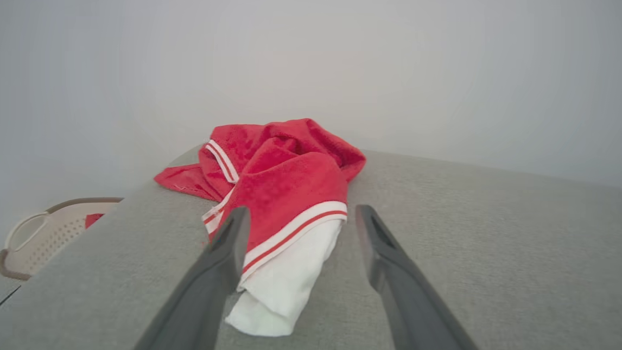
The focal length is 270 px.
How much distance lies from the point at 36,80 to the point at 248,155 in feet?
1.966

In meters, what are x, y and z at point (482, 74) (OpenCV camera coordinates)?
(0.358, -0.210, 0.560)

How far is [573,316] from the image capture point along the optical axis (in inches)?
7.87

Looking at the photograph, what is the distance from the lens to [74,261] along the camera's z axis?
24.2 centimetres

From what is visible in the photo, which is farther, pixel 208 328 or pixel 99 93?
pixel 99 93

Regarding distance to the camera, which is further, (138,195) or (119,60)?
(119,60)

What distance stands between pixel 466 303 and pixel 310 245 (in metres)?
0.135

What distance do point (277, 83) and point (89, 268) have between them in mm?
515

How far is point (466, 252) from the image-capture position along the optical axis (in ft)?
0.830

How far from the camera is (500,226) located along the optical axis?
0.945 feet

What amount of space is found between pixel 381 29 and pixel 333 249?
0.488 meters

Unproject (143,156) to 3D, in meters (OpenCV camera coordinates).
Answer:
(-0.506, -0.056, 0.791)

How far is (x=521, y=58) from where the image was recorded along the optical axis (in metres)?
0.535

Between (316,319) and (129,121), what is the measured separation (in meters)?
0.793

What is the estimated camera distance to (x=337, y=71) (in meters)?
0.600

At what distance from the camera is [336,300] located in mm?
208

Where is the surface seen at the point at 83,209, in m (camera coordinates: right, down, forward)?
(-0.595, 0.090, 0.668)

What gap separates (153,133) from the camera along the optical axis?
74.9cm

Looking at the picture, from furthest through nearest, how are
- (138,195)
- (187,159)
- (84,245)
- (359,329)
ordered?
(187,159) → (138,195) → (84,245) → (359,329)

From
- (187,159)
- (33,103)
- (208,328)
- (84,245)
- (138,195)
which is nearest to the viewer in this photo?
(208,328)

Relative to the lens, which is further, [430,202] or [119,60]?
[119,60]

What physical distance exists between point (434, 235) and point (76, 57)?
842 mm

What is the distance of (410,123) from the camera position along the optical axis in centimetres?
62.9
